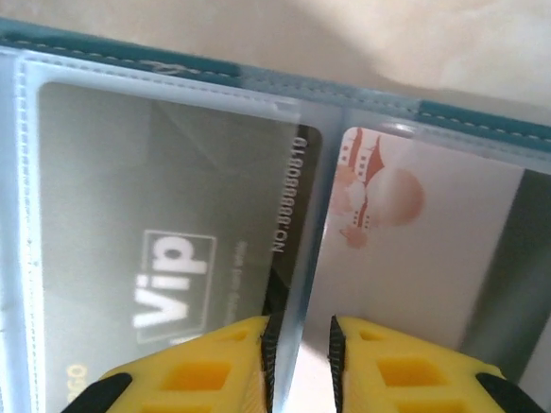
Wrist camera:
Find the offset of the white card at (425, 247) from the fingertip point, expressed in the gripper frame. [cm] A rough figure will do.

right: 3, then up: 3, then back: 0

